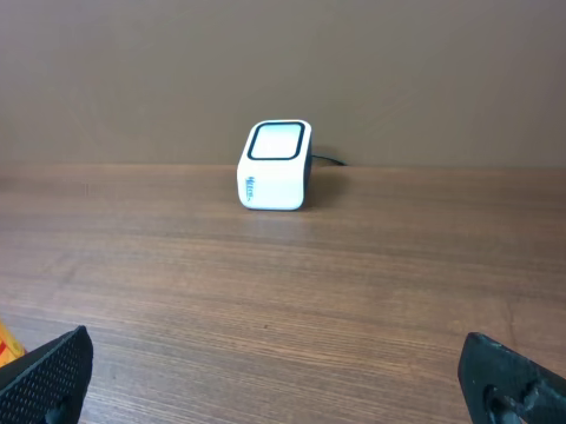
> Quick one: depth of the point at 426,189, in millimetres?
537 millimetres
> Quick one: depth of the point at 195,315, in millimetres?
358 millimetres
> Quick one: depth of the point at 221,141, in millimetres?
671 millimetres
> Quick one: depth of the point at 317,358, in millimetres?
303 millimetres
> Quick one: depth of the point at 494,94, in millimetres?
527 millimetres
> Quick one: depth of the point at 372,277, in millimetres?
385 millimetres
